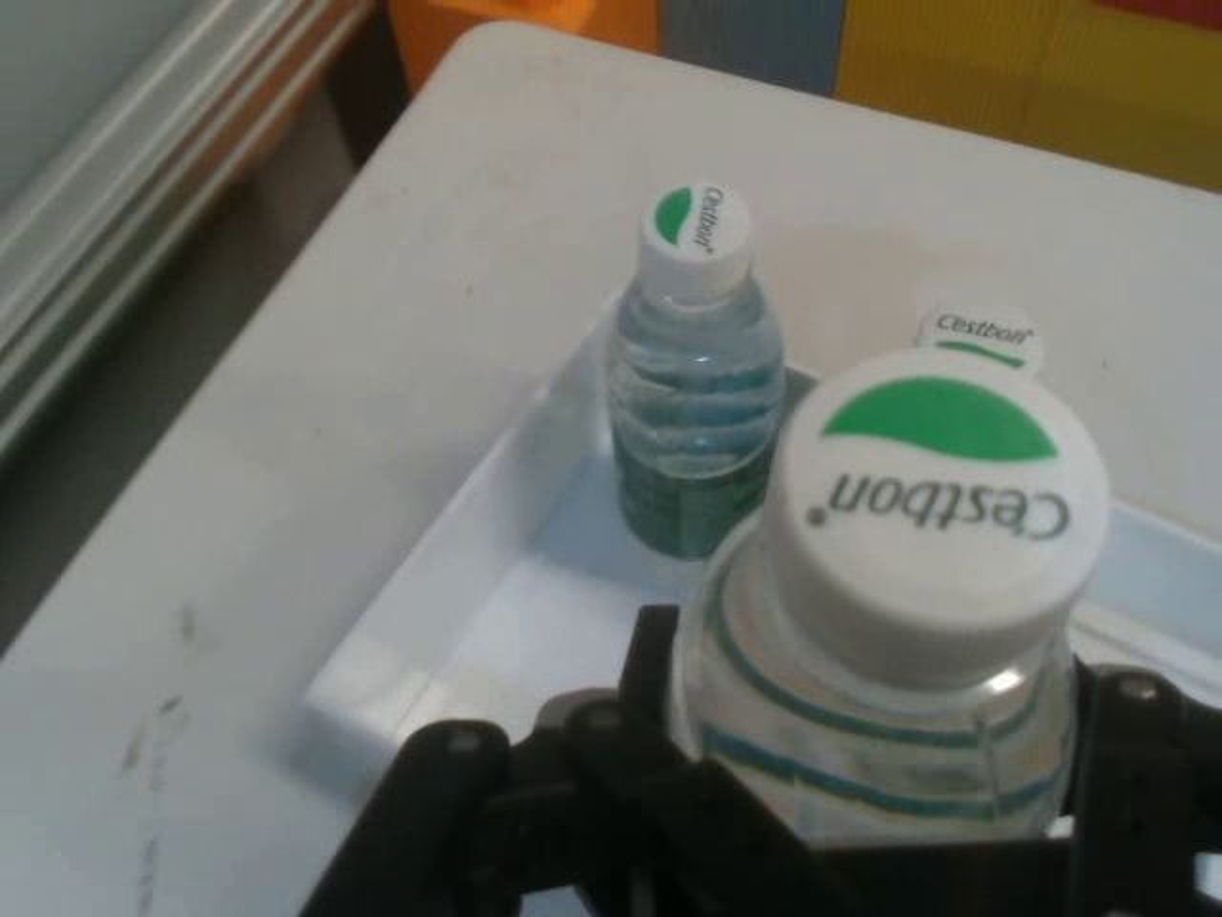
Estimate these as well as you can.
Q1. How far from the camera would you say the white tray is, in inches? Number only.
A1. 18.7

